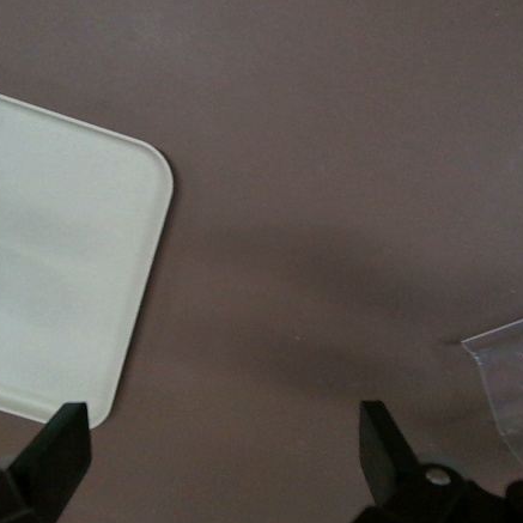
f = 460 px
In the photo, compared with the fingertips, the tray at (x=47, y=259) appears higher.
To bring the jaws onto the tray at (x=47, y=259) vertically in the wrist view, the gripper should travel 13 mm up.
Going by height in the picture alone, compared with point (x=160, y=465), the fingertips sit higher.
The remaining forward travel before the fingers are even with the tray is 238 mm.
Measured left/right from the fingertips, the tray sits 168 mm to the left.
